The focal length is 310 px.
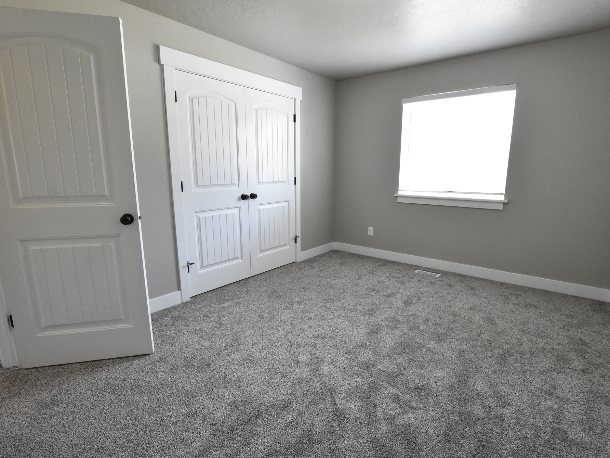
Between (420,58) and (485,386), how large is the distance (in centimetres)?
334

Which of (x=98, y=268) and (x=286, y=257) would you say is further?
(x=286, y=257)

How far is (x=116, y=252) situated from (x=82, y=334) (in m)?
0.59

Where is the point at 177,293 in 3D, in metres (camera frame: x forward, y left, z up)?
(2.97, 1.21, -0.62)

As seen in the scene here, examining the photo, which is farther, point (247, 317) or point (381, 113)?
point (381, 113)

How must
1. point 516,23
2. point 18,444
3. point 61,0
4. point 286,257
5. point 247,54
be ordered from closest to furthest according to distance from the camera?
1. point 18,444
2. point 61,0
3. point 516,23
4. point 247,54
5. point 286,257

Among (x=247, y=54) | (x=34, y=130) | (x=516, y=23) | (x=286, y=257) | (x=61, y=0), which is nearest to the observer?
(x=34, y=130)

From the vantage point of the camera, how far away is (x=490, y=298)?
3.04 meters

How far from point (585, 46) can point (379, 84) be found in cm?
209

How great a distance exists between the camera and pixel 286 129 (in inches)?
152

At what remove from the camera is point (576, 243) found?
303 cm

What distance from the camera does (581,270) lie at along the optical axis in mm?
3038

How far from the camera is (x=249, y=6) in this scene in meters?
2.40

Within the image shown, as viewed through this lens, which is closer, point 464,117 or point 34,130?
point 34,130

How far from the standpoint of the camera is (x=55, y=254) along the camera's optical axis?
6.35 ft

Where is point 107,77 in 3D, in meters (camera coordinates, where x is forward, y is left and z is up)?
(1.86, 1.16, 0.89)

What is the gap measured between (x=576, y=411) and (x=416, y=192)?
2860mm

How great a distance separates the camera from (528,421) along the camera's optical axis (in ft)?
5.09

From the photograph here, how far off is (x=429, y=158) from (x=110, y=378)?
3.85m

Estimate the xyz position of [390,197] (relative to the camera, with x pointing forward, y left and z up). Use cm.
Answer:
(425, -120, 44)

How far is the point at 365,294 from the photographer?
3183mm

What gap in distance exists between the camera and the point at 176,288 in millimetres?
2985

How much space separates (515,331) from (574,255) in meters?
1.34
